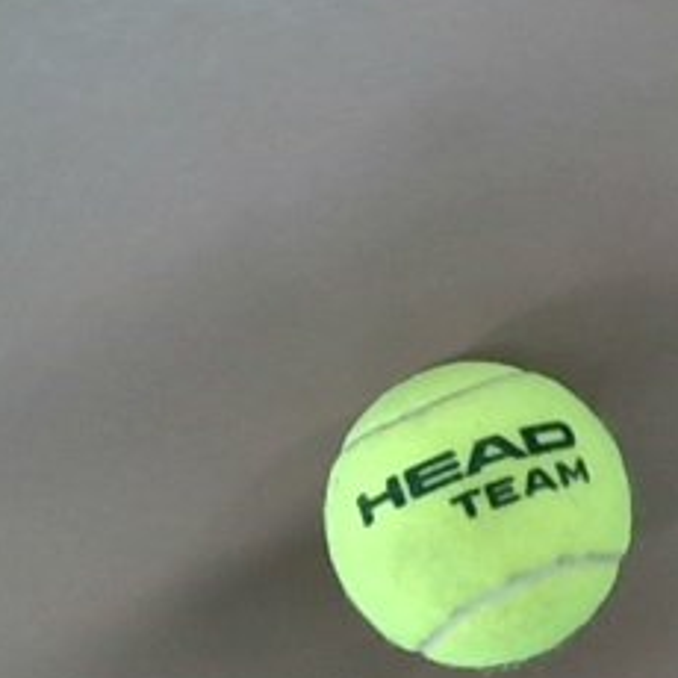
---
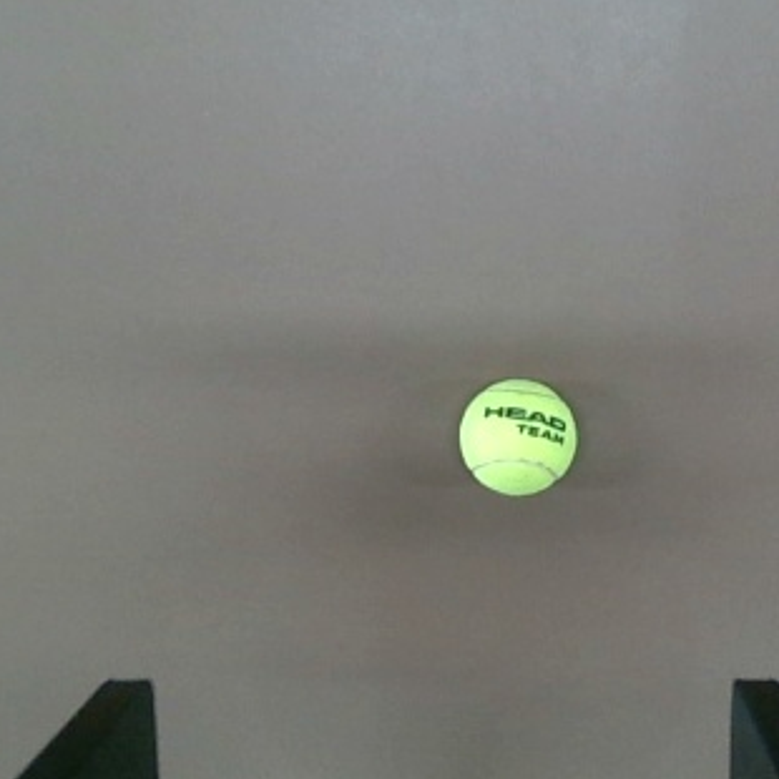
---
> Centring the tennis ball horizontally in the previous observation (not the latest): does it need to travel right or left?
left
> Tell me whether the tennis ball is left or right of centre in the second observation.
right
